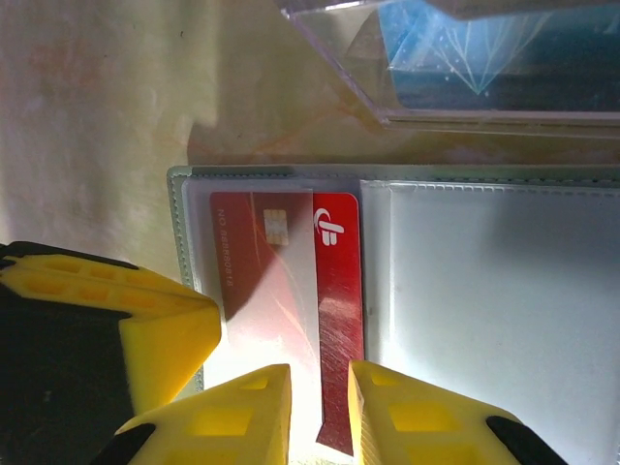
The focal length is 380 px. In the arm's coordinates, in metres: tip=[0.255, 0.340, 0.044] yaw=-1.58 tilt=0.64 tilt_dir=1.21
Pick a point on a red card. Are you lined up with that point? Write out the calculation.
Red card: at (334, 291)
Where the gripper would land, going straight down: (360, 344)
Error right in the picture: about -0.008 m
Error up in the picture: about 0.015 m
Picture right, in the arm's axes = (cos(yaw), sin(yaw)) = (cos(-1.58), sin(-1.58)) = (-0.009, -1.000)
Picture up, in the arm's axes = (-sin(yaw), cos(yaw)) = (1.000, -0.009)
Move = error right * picture right + error up * picture up = -0.008 * (-0.009, -1.000) + 0.015 * (1.000, -0.009) = (0.015, 0.008) m
New position = tip + move = (0.255, 0.340) + (0.015, 0.008) = (0.270, 0.348) m
Length of the move = sqrt(0.015^2 + 0.008^2) = 0.017 m
Lined up (within 0.02 m)? 0.017 < 0.02, so yes
